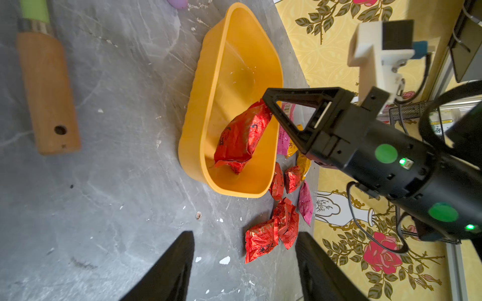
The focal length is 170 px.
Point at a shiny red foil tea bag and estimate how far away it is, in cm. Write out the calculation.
Location: (242, 136)
Edges: (226, 164), (259, 101)
Size in pixels = sqrt((259 - 226)^2 + (164 - 101)^2) = 71 px
Physical size: about 8.8 cm
Distance = focal length * physical size / size in pixels = 170 * 8.8 / 71 = 21.1 cm
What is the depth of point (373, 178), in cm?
15.2
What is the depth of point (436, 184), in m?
0.130
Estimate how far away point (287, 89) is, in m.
0.194
